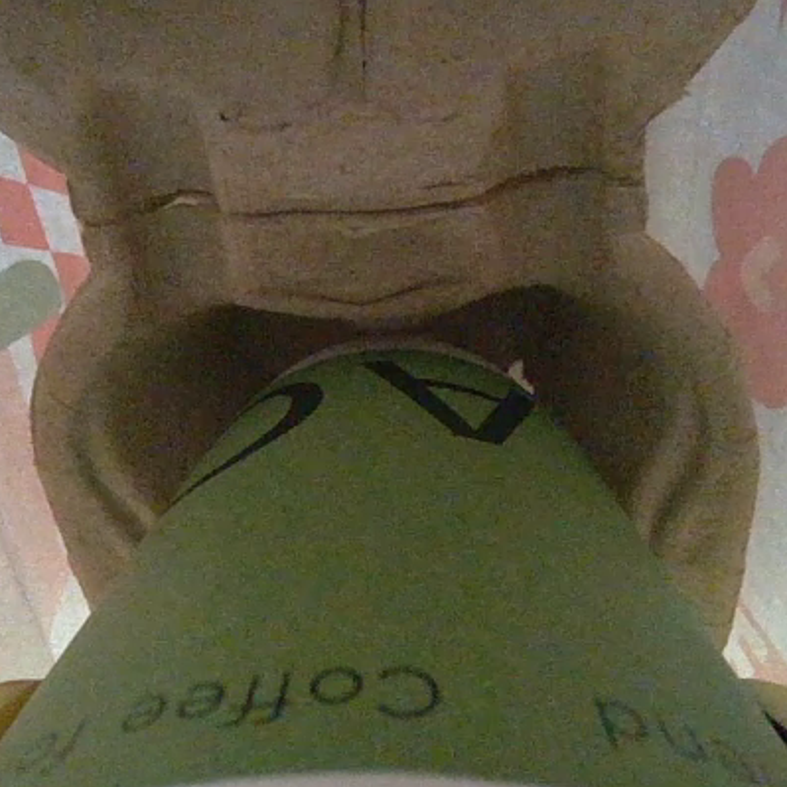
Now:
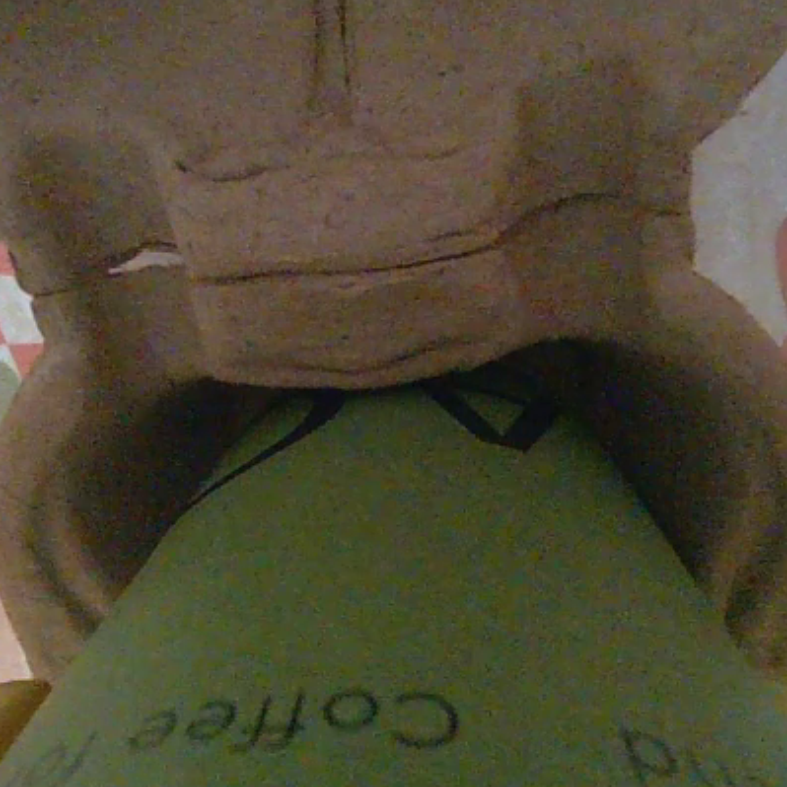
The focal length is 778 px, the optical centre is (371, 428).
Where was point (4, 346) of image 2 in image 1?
[48, 252]
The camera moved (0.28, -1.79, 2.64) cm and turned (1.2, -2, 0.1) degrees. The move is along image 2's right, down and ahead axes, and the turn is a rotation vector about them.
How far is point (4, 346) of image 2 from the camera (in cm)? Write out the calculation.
Match in image 1: (48, 252)
Lens distortion: small
Corrected for the turn = (48, 252) rotated by (-1.2, 2, -0.1) degrees = (80, 272)
Shift in x = 80 - 4 = 76 px
Pixels from centre = 80 - 371 = -291 px
Depth = (focal length * move right - pixels from centre * move ahead) / shift = (778 * 0.28 - (-291) * 2.64) / 76 = (217.84 - (-768.24)) / 76 = 986.08 / 76 = 13.0 cm
